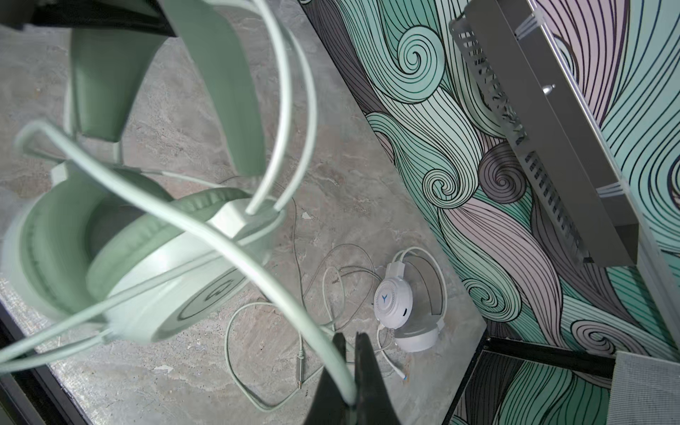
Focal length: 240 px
For the log: distance between point x=353, y=41 and point x=630, y=149 in centimeters? Number only.

60.2

Report the point-to-point distance between point x=587, y=312 and point x=351, y=48. Give it in centimeters. Number only.

82.0

Along the viewing direction, how far away is point x=208, y=127 in centimeters? Number only.

46.3

Let me know the depth of point x=353, y=41. Give it in centimeters. Number only.

63.3

Range to point x=630, y=149 in centimeters? Number only.

37.7

In this picture, how far from the camera is point x=351, y=48 in centimeters? Number only.

64.7

How long would a straight line from point x=551, y=130 to point x=208, y=127 be in centimeters? Number only.

56.0

